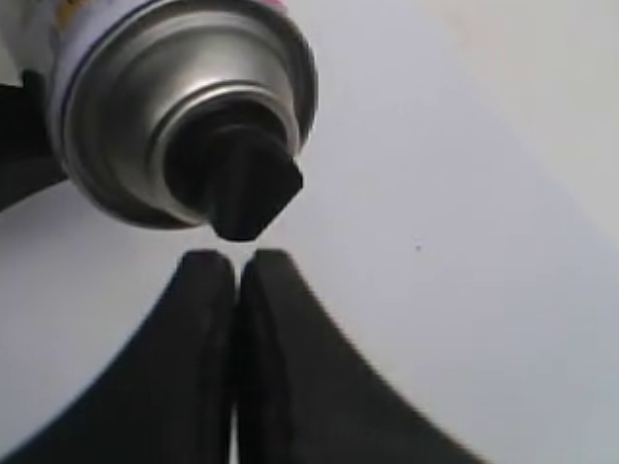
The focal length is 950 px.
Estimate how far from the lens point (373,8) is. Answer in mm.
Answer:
351 mm
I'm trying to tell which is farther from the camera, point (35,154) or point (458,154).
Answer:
point (458,154)
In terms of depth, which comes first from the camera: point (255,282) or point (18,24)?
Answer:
point (255,282)
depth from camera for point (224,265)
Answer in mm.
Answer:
113 mm
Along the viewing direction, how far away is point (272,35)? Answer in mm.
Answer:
174 mm
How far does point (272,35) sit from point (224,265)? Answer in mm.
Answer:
73 mm
